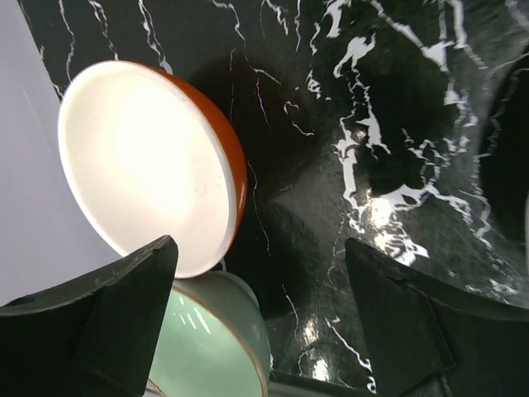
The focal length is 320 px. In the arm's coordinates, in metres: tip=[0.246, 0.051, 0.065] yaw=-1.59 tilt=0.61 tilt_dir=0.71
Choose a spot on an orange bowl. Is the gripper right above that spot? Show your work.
Orange bowl: pixel (153, 160)
Going straight down, the gripper lands at: (301, 199)
Gap right in the picture ≈ -0.096 m
Gap up in the picture ≈ 0.016 m
Picture right, in the arm's axes = (cos(yaw), sin(yaw)) = (cos(-1.59), sin(-1.59)) = (-0.019, -1.000)
Picture up, in the arm's axes = (-sin(yaw), cos(yaw)) = (1.000, -0.019)
Move = gap right × picture right + gap up × picture up = -0.096 × (-0.019, -1.000) + 0.016 × (1.000, -0.019) = (0.018, 0.096) m
New position = tip + move = (0.246, 0.051) + (0.018, 0.096) = (0.264, 0.147) m
Length of the move = √(0.018² + 0.096²) = 0.098 m
Lined up (within 0.02 m)? 0.098 ≥ 0.02, so no
